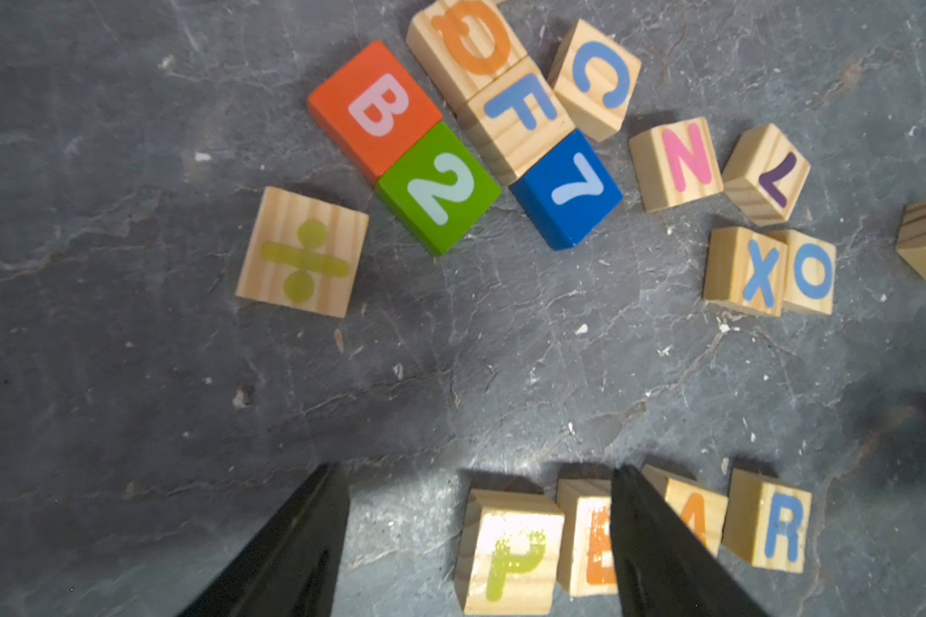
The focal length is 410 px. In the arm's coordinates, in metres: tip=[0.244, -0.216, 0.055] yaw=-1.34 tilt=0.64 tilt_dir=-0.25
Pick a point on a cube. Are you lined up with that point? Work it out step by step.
Cube: at (766, 172)
Spot straight below the gripper: (430, 430)
Offset right in the image ~ 0.142 m
Offset up in the image ~ 0.091 m
Image right, in the arm's axes = (cos(yaw), sin(yaw)) = (cos(-1.34), sin(-1.34)) = (0.229, -0.973)
Image up, in the arm's axes = (-sin(yaw), cos(yaw)) = (0.973, 0.229)
Move = offset right * image right + offset up * image up = 0.142 * (0.229, -0.973) + 0.091 * (0.973, 0.229) = (0.121, -0.117) m
Target = tip + move = (0.244, -0.216) + (0.121, -0.117) = (0.365, -0.333) m
Distance to move = sqrt(0.121**2 + (-0.117)**2) = 0.168 m
Lined up (within 0.02 m)? 0.168 >= 0.02, so no
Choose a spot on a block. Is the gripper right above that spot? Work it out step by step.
Block: at (306, 243)
Spot straight below the gripper: (430, 430)
Offset right in the image ~ -0.040 m
Offset up in the image ~ 0.057 m
Image right, in the arm's axes = (cos(yaw), sin(yaw)) = (cos(-1.34), sin(-1.34)) = (0.229, -0.973)
Image up, in the arm's axes = (-sin(yaw), cos(yaw)) = (0.973, 0.229)
Move = offset right * image right + offset up * image up = -0.040 * (0.229, -0.973) + 0.057 * (0.973, 0.229) = (0.046, 0.052) m
Target = tip + move = (0.244, -0.216) + (0.046, 0.052) = (0.290, -0.164) m
Distance to move = sqrt(0.046**2 + 0.052**2) = 0.069 m
Lined up (within 0.02 m)? 0.069 >= 0.02, so no
